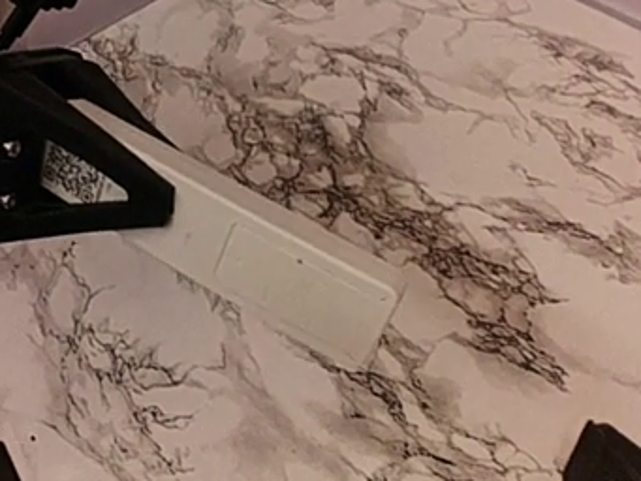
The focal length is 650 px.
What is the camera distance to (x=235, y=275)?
0.223 metres

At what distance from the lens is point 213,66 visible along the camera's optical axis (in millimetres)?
551

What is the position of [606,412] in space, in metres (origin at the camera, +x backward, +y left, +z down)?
(-0.322, -0.154, 0.096)

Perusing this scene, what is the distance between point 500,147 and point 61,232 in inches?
12.65

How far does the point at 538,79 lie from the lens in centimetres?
48.6

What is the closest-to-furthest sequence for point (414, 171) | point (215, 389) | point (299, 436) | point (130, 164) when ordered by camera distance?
point (130, 164), point (299, 436), point (215, 389), point (414, 171)

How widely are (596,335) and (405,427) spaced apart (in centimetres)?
12.2

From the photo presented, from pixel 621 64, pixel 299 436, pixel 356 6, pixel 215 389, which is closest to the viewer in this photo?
pixel 299 436

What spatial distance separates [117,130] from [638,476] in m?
0.205

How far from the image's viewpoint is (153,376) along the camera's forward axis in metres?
0.373

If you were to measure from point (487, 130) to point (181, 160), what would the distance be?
0.292 m

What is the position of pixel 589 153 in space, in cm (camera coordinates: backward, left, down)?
(-43.3, -19.2, -5.8)

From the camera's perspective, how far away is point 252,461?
335 millimetres

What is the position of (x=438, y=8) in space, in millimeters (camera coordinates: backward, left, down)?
(-563, -111, -211)

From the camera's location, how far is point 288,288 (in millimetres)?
219

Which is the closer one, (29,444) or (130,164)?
(130,164)

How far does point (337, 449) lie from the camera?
33.4cm

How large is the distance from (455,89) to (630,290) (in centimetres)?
21.3

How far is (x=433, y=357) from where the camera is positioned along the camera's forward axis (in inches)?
14.12

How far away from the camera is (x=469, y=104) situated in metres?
0.480

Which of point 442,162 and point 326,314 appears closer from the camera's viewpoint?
point 326,314

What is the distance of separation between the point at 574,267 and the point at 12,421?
14.04 inches

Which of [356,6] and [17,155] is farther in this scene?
[356,6]
